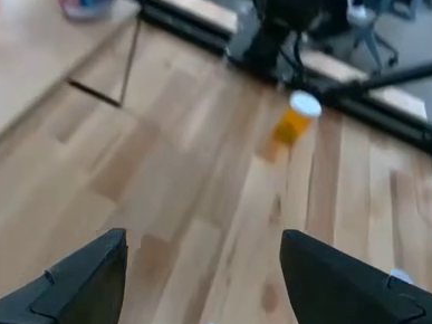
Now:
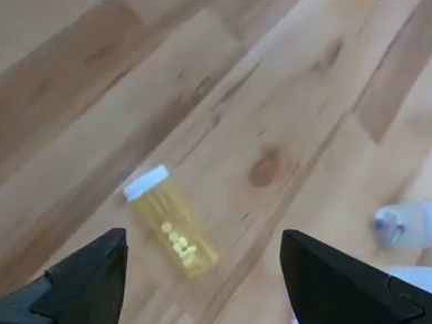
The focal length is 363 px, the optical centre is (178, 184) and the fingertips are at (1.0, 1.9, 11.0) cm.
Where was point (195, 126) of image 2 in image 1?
[218, 290]
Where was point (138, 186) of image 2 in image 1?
out of view
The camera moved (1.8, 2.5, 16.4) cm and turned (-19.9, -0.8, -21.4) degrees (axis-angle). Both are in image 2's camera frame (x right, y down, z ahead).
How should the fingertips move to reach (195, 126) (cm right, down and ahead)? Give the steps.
Match in image 1: (218, 290)
Lens distortion: small
Without the rotation = (218, 290) rotated by (19.9, 0.8, 21.4) degrees = (204, 172)
Shift in y = 172 - 126 = 46 px
Pixels from centre = 172 - 184 = -12 px
Depth = (focal length * move down - pixels from centre * move ahead) / shift = (363 * 2.5 - (-12) * 16.4) / 46 = (907.5 - (-196.8)) / 46 = 1104.3 / 46 = 24.0 cm
Right of the camera = (x - centre x) * depth / focal length = (195 - 178) * 24.0 / 363 = 1.1 cm
Down from the camera = (y - centre y) * depth / focal length = (126 - 184) * 24.0 / 363 = -3.8 cm
From the fingertips = (right, down, depth) - fingertips = (1.1, -3.8, 24.0) - (1.0, 1.9, 11.0) = (0.1, -5.7, 13.0) cm
Would the fingertips close on that exact spot? no
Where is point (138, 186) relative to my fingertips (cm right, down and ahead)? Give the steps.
Match in image 1: out of view, so can't triangulate
Depth by eye: about 20.8 cm
Right of the camera = (x - centre x) * depth / focal length = (138 - 178) * 20.8 / 363 = -2.3 cm
Down from the camera = (y - centre y) * depth / focal length = (186 - 184) * 20.8 / 363 = 0.1 cm
From the fingertips = (right, down, depth) - fingertips = (-2.3, 0.1, 20.8) - (1.0, 1.9, 11.0) = (-3.3, -1.8, 9.8) cm
Would the fingertips close on that exact spot? no
